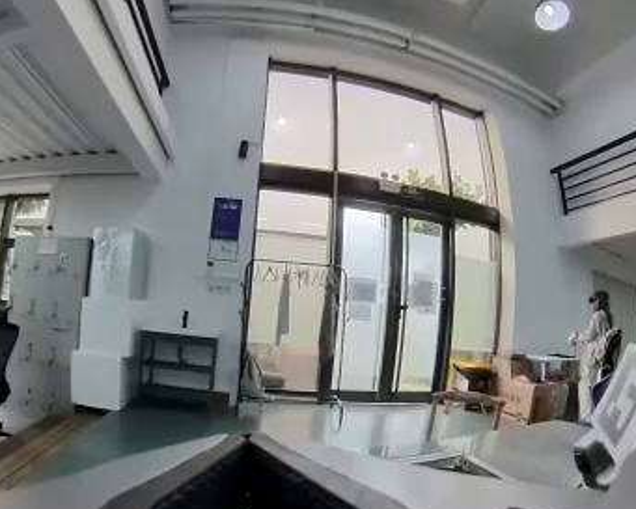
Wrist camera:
I want to know how far point <338, 168> is from point <243, 334>. Round it. Tell me briefly. In the real scene, point <338, 168> and point <243, 334> are separated by 215 cm, point to point.
What is the depth value of point <375, 235>? Round it. Tell me briefly. The camera sees point <375, 235> at a depth of 337 cm.
At what distance from the camera does point <483, 185> appear? Round it. Tell me briefly. The camera sees point <483, 185> at a depth of 397 cm.
